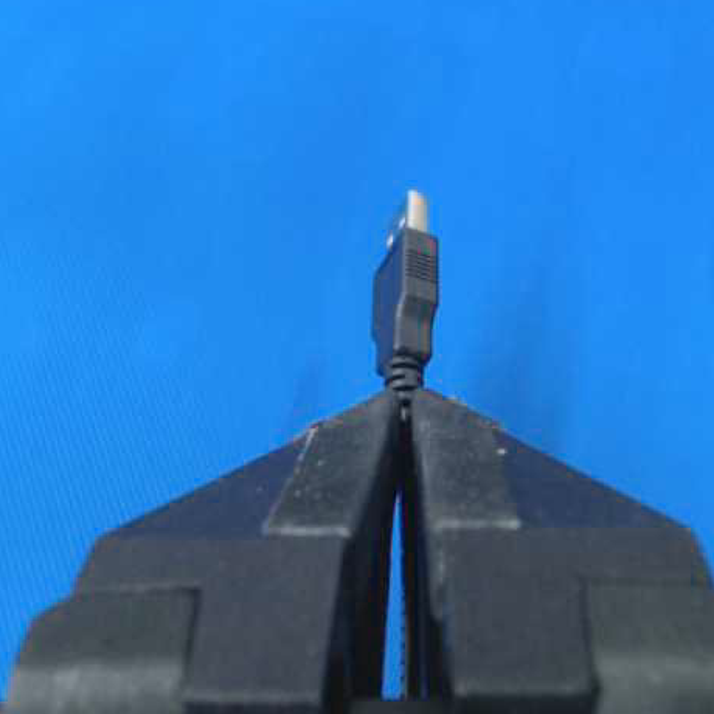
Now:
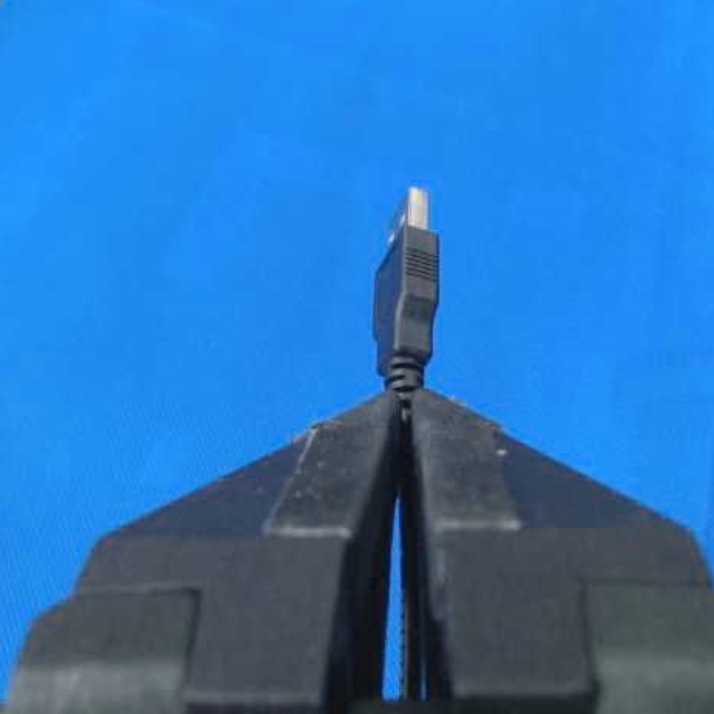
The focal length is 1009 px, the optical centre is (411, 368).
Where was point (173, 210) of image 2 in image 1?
[171, 38]
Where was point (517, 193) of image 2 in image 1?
[584, 29]
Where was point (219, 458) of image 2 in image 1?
[225, 320]
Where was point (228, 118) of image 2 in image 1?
out of view
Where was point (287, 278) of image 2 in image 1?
[309, 117]
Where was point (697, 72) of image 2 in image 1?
out of view
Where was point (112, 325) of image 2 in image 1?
[95, 165]
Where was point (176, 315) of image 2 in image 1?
[173, 156]
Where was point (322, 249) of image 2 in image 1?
[350, 85]
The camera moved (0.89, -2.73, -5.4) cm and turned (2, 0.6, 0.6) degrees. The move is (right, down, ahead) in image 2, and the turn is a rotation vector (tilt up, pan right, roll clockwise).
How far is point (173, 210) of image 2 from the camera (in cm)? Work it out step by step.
Same point in image 1: (171, 38)
Lens distortion: small
With the camera's turn undone = (171, 38) rotated by (-2, -0.6, -0.6) degrees = (159, 78)
Disparity in y = 78 - 210 = -132 px
Pixels from centre = 78 - 368 = -290 px
Depth = (focal length × move down - pixels from centre × move ahead) / disparity = (1009 × (-2.73) - (-290) × (-5.4)) / (-132) = (-2754.57 - 1566) / (-132) = -4320.57 / (-132) = 32.7 cm
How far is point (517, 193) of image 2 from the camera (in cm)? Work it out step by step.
Same point in image 1: (584, 29)
Lens distortion: small
With the camera's turn undone = (584, 29) rotated by (-2, -0.6, -0.6) degrees = (568, 67)
Disparity in y = 67 - 193 = -126 px
Pixels from centre = 67 - 368 = -301 px
Depth = (focal length × move down - pixels from centre × move ahead) / disparity = (1009 × (-2.73) - (-301) × (-5.4)) / (-126) = (-2754.57 - 1625.4) / (-126) = -4379.97 / (-126) = 34.8 cm
